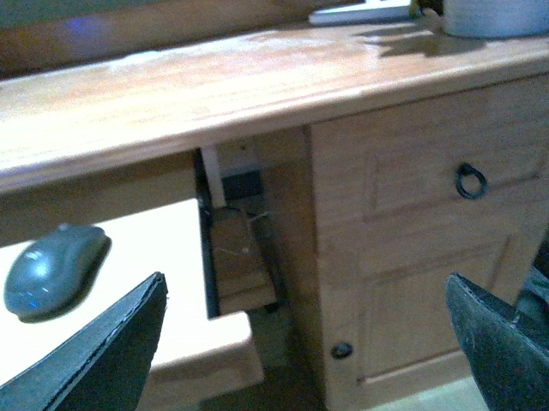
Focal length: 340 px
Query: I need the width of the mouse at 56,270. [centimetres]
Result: I'd put it at 5.1 centimetres.
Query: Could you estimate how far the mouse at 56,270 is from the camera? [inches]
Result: 9.5 inches from the camera.
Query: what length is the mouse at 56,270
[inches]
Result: Somewhere around 3.2 inches.
